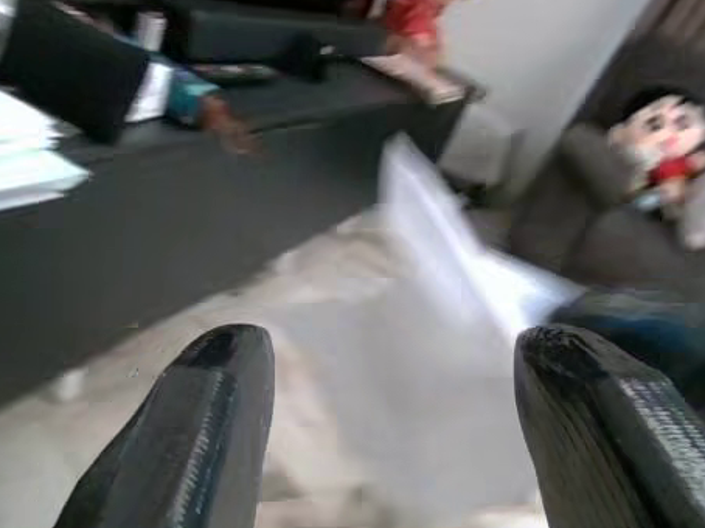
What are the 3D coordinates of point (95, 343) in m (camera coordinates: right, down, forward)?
(-0.339, 0.105, 0.813)

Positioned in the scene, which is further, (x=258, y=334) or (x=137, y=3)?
(x=137, y=3)

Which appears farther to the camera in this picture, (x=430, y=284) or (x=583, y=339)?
(x=430, y=284)

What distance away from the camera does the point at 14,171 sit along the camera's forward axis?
0.510 m

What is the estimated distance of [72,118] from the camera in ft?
2.169

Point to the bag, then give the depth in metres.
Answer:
(440, 258), 0.150 metres

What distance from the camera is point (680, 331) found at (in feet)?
0.506

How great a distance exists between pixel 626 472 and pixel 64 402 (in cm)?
111.0

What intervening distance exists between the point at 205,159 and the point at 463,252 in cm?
72.1

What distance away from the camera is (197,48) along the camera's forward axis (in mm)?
973

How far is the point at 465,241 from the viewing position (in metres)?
0.148

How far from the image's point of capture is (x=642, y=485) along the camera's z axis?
0.060m

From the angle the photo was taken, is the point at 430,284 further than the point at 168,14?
No

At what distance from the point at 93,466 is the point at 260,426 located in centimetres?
2.4

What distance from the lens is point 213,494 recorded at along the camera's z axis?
0.059 metres

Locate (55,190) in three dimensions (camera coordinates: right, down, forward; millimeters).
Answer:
(-261, -65, 547)

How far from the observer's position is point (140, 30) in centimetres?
90.9

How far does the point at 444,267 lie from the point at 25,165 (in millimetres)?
480
